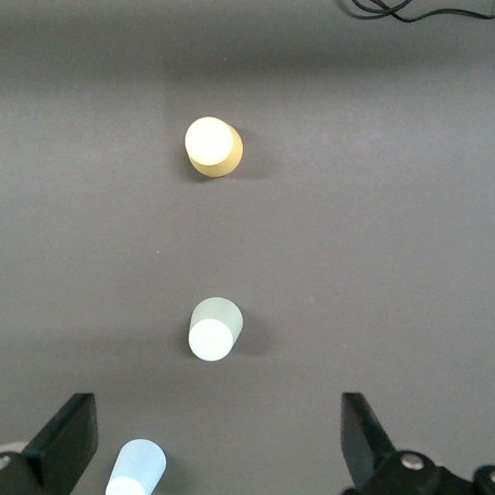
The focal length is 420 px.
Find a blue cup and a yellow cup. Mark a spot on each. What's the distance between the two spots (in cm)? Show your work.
Blue cup: pixel (135, 476), depth: about 57.2 cm
Yellow cup: pixel (214, 147), depth: about 49.3 cm
Offset in the image plane: about 44.6 cm
Depth offset = 57.2 - 49.3 = 7.9 cm
Total distance = sqrt(offset in the image plane^2 + depth offset^2) = sqrt(44.6^2 + 7.9^2) = 45.3 cm
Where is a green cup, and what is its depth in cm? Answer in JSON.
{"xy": [216, 330], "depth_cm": 52.0}
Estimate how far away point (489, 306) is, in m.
0.59
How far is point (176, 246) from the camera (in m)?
0.60
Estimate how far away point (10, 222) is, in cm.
60.7
